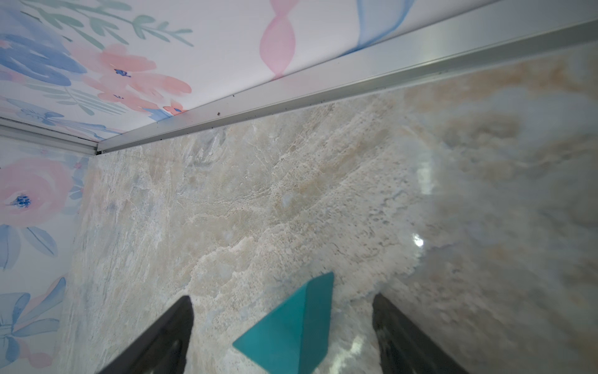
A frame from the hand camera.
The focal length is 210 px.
fingertips to the lone teal prism at 291,330 (centimetres):
1
